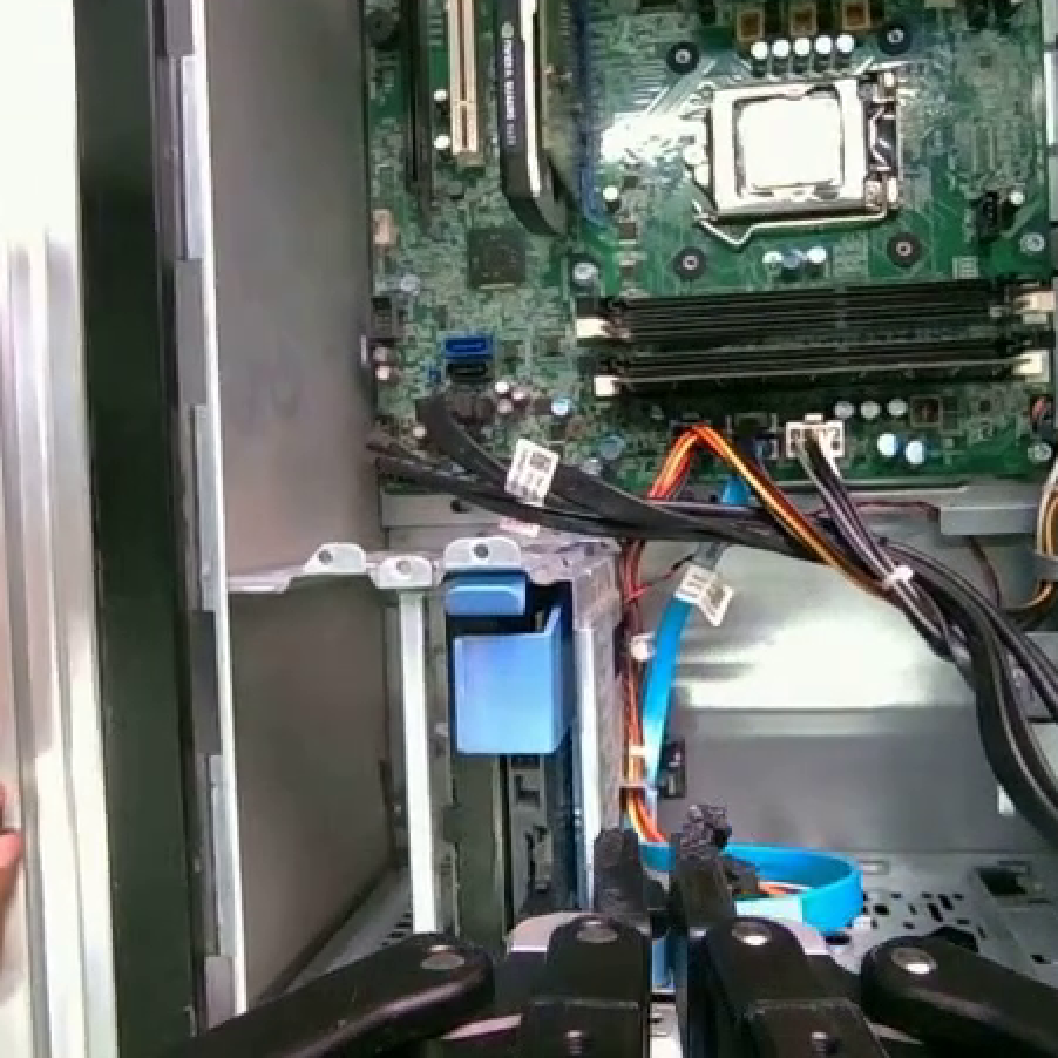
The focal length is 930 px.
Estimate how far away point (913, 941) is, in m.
0.11
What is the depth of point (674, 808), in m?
0.35
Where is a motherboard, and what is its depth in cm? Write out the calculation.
Pixel: (702, 177)
Opposite edges: (374, 211), (1049, 211)
Apparent size = 1049 - 374 = 675 px
Actual size ≈ 24.3 cm
Distance = focal length · actual size / apparent size = 930 · 24.3 / 675 = 33.5 cm
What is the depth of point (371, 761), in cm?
34.2
